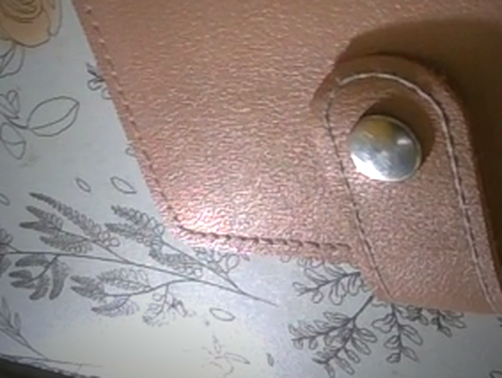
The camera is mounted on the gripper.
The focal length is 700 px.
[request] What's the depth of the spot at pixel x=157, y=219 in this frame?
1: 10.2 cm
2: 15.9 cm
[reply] 2: 15.9 cm
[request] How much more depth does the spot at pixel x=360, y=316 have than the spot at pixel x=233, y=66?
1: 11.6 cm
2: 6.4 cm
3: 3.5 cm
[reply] 3: 3.5 cm
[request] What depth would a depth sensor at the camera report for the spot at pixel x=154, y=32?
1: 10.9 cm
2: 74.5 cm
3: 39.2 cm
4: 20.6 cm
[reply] 1: 10.9 cm
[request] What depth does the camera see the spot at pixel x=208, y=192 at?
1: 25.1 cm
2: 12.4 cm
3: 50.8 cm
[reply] 2: 12.4 cm
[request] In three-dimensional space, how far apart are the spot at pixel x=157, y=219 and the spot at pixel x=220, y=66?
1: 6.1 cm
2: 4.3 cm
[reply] 1: 6.1 cm
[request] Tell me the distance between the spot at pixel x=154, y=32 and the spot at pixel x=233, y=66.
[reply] 1.4 cm.
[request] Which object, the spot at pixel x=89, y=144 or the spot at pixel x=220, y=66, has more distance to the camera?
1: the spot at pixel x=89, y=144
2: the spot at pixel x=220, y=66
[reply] 1: the spot at pixel x=89, y=144
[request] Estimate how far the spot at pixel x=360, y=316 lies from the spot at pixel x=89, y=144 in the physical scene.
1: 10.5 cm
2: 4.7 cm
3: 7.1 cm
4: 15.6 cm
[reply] 3: 7.1 cm
